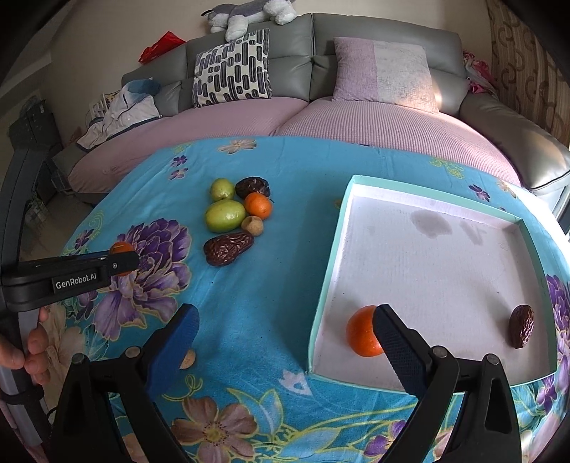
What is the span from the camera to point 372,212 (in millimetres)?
251

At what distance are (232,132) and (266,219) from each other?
0.413 metres

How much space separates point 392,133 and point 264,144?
0.982 feet

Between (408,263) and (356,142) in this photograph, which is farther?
(356,142)

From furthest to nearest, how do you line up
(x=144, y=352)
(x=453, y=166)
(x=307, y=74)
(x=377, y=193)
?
(x=307, y=74)
(x=453, y=166)
(x=377, y=193)
(x=144, y=352)

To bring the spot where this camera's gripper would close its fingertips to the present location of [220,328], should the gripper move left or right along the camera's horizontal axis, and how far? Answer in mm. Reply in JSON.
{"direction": "left", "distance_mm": 58}

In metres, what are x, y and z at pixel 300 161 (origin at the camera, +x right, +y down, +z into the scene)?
(0.027, -0.141, 0.352)

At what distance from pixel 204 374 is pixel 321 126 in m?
0.537

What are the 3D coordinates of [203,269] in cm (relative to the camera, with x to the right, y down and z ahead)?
(-8.8, 2.6, 22.6)

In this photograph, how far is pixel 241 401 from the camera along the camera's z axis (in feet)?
0.444

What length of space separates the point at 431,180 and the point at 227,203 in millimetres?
318

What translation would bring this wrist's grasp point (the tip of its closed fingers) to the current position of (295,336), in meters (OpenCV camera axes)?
(0.008, 0.039, 0.041)

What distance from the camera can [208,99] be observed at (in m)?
0.770

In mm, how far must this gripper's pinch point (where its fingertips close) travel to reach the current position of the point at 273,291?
72

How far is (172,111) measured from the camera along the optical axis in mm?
1027

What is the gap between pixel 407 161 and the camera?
32.9 cm

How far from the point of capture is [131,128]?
962 millimetres

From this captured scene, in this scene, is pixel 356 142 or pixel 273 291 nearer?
pixel 273 291

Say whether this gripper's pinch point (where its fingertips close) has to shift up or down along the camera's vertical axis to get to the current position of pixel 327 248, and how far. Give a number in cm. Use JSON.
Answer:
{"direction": "up", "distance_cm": 3.3}

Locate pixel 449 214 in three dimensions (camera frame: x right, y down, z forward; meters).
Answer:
(0.225, -0.041, 0.233)

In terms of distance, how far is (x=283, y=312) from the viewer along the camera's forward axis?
0.185m

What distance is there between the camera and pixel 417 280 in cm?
18.4

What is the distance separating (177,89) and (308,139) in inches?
45.09

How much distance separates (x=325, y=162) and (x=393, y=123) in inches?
11.53

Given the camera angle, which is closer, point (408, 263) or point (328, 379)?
point (328, 379)

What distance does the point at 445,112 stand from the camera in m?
0.610

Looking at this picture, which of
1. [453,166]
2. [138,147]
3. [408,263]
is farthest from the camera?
[138,147]
